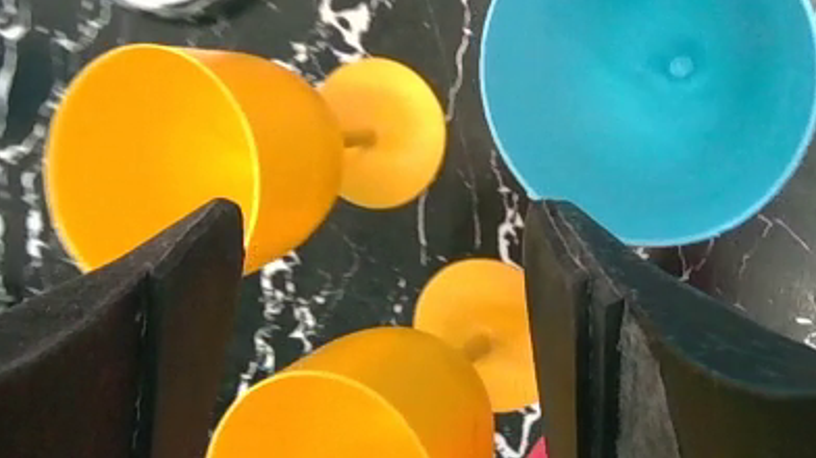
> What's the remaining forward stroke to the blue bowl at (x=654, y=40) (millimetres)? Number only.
120
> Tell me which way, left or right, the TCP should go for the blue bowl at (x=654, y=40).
right
